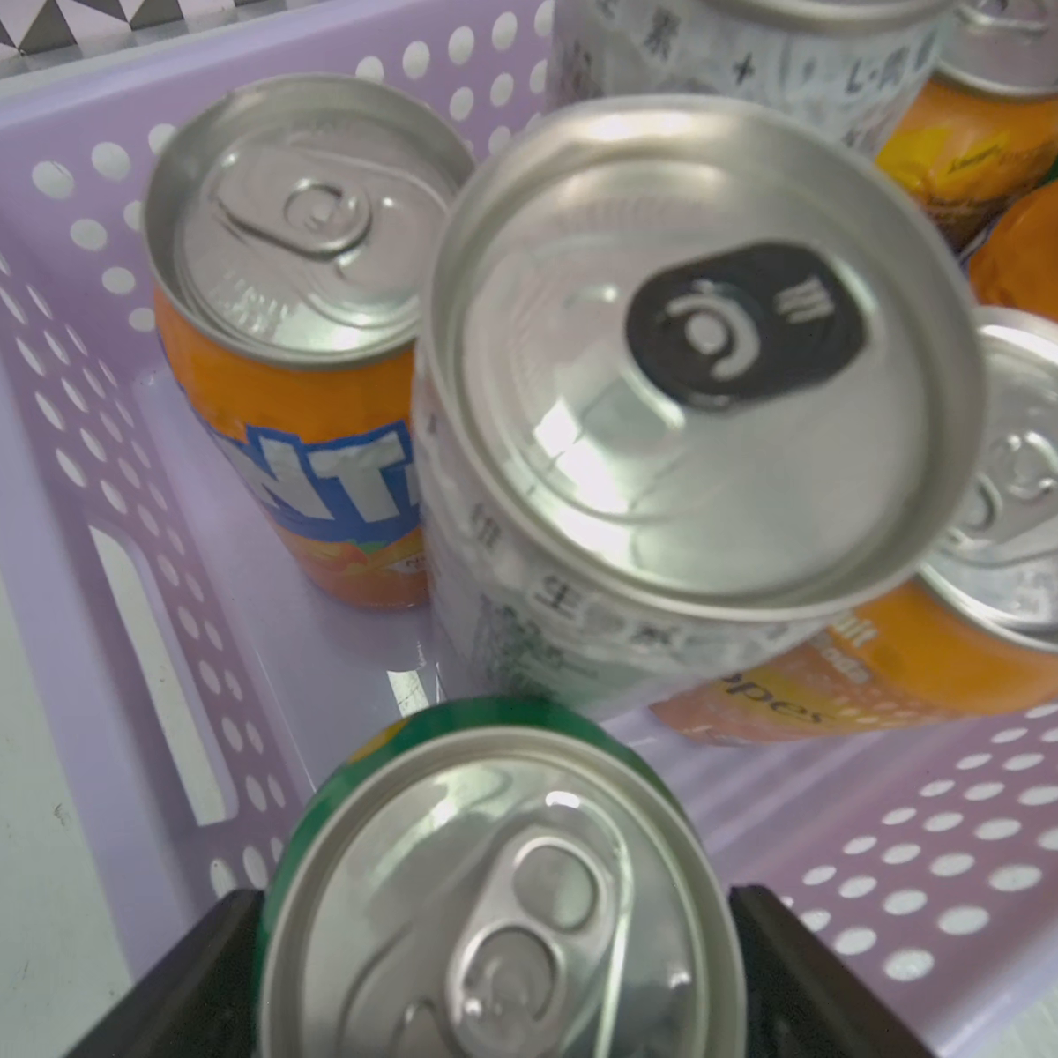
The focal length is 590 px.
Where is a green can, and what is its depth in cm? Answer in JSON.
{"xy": [495, 897], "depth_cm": 7.3}
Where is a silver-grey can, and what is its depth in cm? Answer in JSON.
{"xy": [697, 367], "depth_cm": 5.9}
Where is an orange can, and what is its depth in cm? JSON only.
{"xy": [303, 257], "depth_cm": 9.2}
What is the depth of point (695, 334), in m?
0.06
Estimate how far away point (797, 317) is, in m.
0.06
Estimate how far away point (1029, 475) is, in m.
0.10
